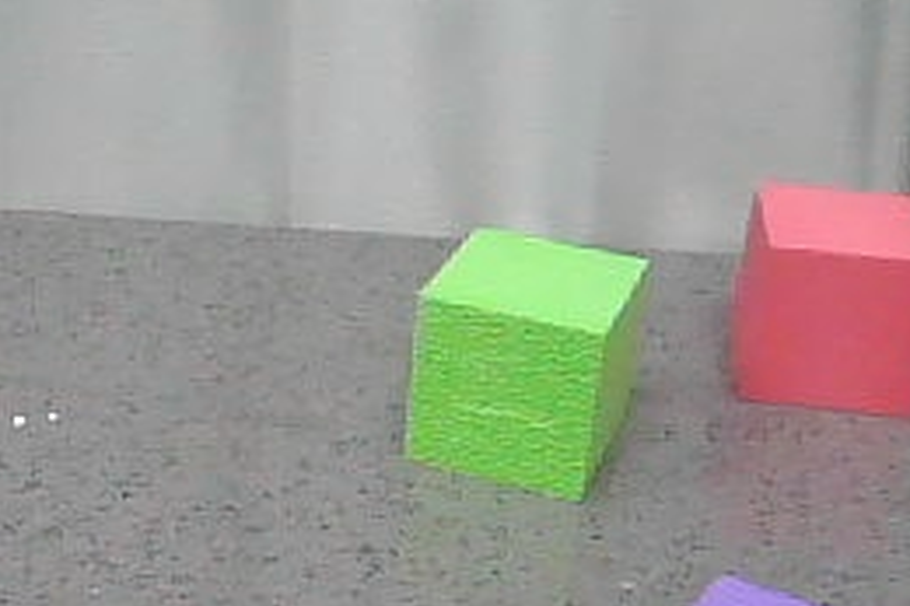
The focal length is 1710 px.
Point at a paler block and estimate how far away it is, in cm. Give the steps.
Pixel: (526, 327)
Edges: (500, 480), (547, 240)
Size in the image = sqrt((547 - 500)^2 + (480 - 240)^2) = 245 px
Real size: about 8.1 cm
Depth = focal length * real size / size in the image = 1710 * 8.1 / 245 = 56.5 cm
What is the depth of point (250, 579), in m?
0.497
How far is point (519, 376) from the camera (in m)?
0.531
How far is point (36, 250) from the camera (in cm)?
69.4
